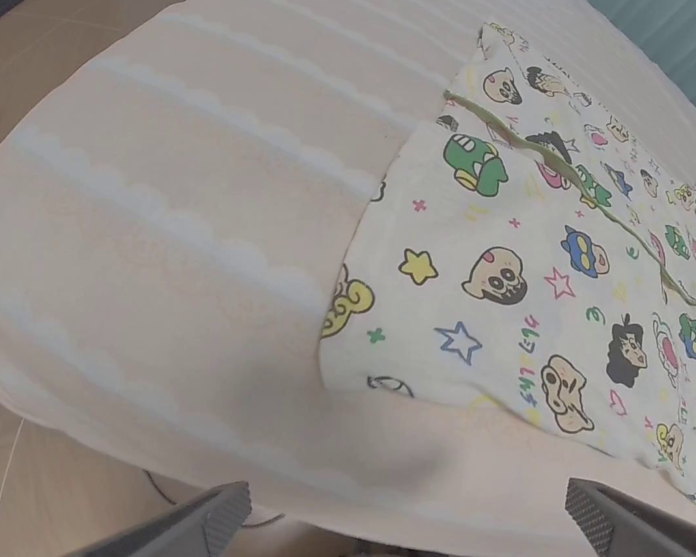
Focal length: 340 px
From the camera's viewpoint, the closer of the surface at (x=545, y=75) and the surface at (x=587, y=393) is the surface at (x=587, y=393).
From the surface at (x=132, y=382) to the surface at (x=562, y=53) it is 26 in.
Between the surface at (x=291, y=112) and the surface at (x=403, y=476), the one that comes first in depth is the surface at (x=403, y=476).
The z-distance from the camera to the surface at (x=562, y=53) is 17 in.
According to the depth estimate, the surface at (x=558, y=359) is 7 in from the camera.
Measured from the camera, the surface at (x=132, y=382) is 5 in away.
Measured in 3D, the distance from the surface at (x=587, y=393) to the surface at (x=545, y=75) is 14 in.
